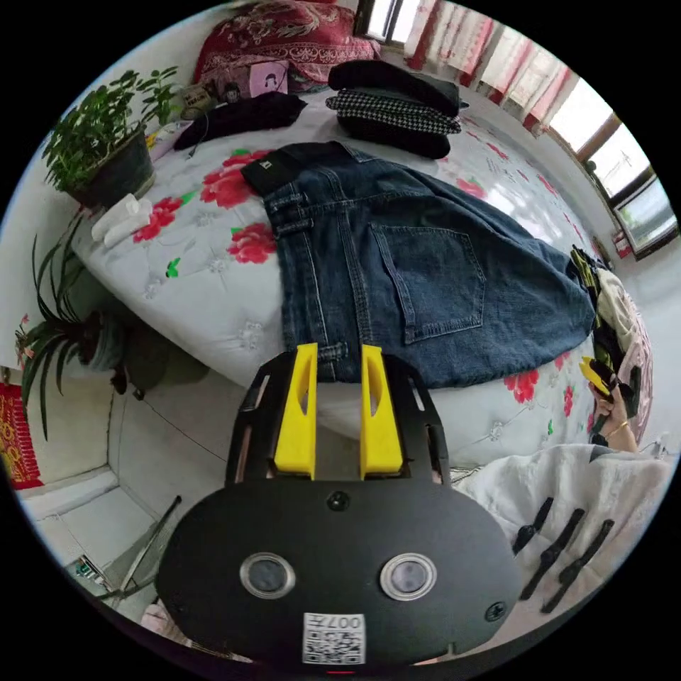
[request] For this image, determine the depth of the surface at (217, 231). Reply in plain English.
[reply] It's 265 mm away.
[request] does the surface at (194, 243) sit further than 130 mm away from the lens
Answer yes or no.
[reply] yes
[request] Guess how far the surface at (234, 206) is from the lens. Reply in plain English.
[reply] It's roughly 280 mm from the lens.
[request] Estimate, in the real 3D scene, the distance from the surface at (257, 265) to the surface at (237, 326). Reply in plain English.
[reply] Around 94 mm.
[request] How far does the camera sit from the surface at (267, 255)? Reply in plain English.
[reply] Close to 265 mm.
